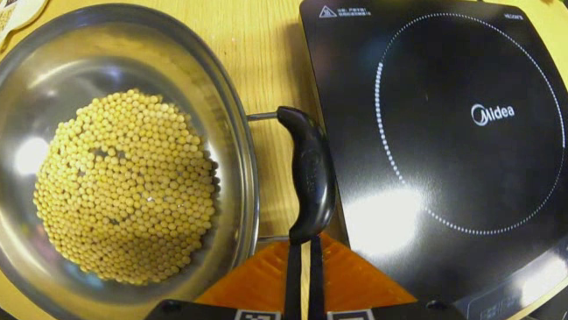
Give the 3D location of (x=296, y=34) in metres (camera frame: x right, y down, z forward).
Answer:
(0.010, -0.127, 0.228)

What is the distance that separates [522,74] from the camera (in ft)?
0.54

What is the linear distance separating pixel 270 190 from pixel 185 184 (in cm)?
6.4

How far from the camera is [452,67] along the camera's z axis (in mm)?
167

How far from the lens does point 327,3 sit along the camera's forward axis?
176 millimetres

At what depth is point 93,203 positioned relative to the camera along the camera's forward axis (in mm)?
197

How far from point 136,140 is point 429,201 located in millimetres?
219

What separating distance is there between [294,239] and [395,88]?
0.398 ft

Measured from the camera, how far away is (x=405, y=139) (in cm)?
16.1

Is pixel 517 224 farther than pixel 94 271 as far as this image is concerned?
No

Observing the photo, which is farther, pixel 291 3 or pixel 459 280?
pixel 291 3

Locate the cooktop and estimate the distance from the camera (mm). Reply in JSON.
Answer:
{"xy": [451, 140], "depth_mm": 160}

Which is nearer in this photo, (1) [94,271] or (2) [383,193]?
(2) [383,193]

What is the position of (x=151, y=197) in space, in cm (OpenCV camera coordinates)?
(-10.2, 3.7, 20.0)

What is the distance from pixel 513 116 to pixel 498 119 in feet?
0.06

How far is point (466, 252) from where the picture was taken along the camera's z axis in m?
0.15

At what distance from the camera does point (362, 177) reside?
158mm

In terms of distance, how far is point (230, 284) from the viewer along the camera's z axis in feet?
0.33
